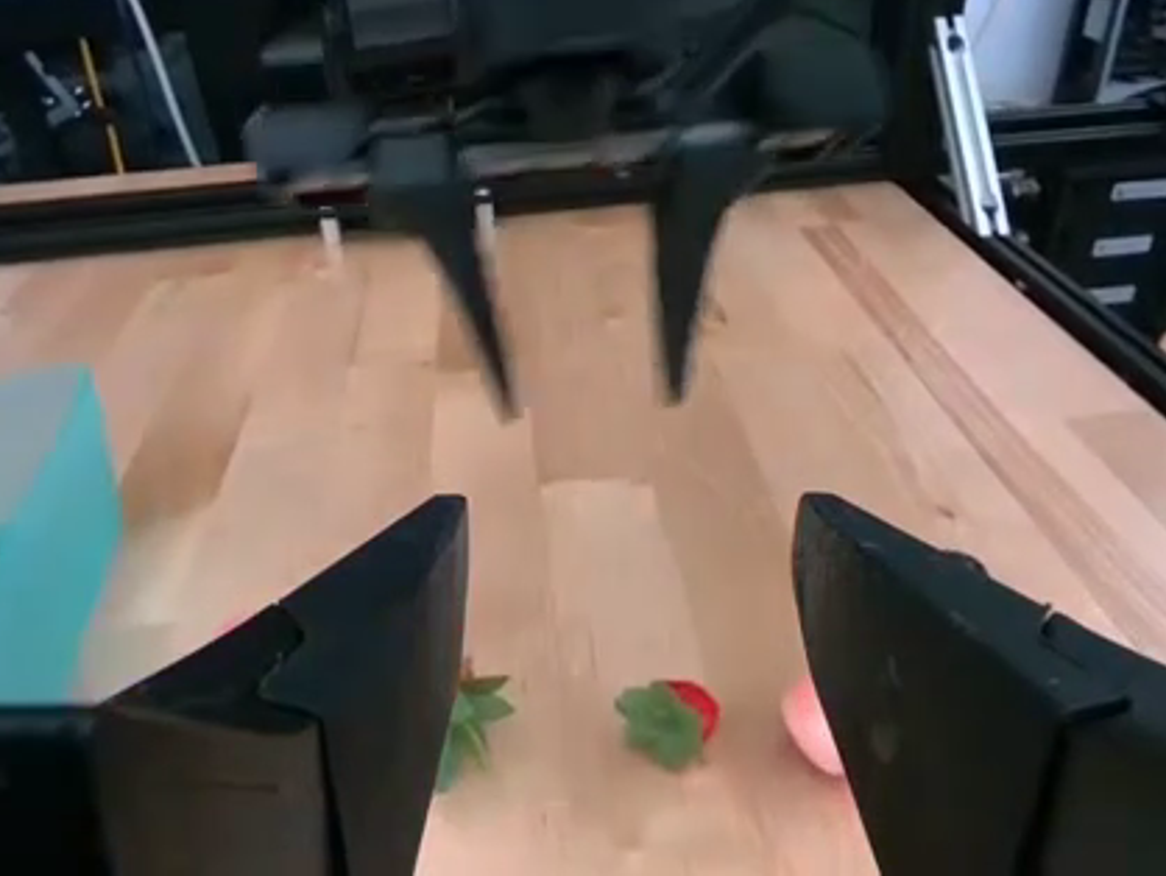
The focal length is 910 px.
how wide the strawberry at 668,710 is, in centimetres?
Roughly 2.6 cm.
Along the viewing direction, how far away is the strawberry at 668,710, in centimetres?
26.3 cm.
